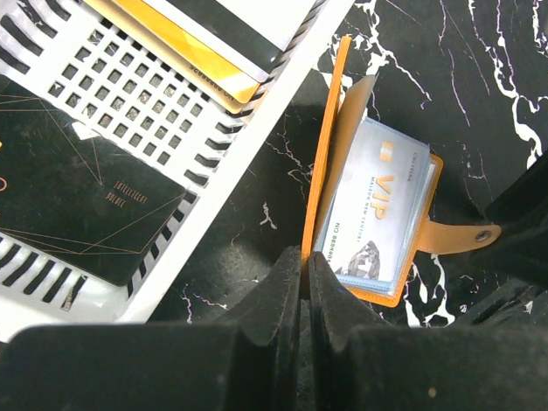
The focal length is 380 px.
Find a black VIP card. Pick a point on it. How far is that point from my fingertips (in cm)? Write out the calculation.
Where the fingertips would meet: pixel (303, 258), depth ≈ 14.9 cm
Black VIP card: pixel (47, 183), depth ≈ 15.7 cm
Forward = object depth - fingertip depth = 15.7 - 14.9 = 0.8 cm
Right of the fingertips ≈ -10.8 cm
Down from the fingertips ≈ -3.0 cm
Straight-line distance = sqrt(forward^2 + right^2 + down^2) = sqrt(0.8^2 + (-10.8)^2 + (-3.0)^2) = 11.2 cm
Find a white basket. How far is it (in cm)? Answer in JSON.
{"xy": [14, 288], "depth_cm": 14.4}
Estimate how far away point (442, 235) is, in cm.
24.6
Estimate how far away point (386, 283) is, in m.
0.23
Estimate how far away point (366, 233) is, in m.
0.22
